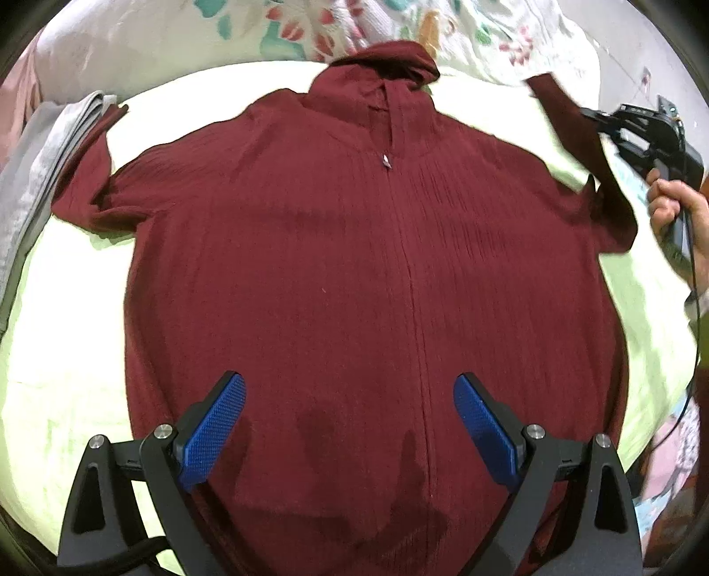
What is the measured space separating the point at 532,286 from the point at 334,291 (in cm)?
15.9

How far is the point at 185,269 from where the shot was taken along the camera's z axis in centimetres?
16.5

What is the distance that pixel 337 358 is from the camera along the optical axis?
0.151 m

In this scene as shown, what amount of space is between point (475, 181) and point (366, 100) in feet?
0.578

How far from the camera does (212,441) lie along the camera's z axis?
0.074 meters

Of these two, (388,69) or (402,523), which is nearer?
(402,523)

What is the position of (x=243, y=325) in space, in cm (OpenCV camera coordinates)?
(-6.2, 1.6, 15.3)

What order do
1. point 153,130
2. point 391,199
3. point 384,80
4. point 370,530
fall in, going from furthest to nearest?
point 384,80 → point 153,130 → point 391,199 → point 370,530

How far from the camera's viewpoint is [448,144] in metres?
0.283

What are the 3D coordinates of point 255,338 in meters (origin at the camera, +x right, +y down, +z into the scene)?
(-0.054, 0.023, 0.150)

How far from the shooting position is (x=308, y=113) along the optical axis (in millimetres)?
270

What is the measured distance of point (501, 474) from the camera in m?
0.060

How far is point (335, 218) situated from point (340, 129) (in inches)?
5.85

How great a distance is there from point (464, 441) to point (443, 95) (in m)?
0.491

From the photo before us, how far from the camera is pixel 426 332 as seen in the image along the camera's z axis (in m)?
0.165

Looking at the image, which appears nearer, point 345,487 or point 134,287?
point 345,487

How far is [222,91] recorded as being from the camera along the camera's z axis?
29.1cm
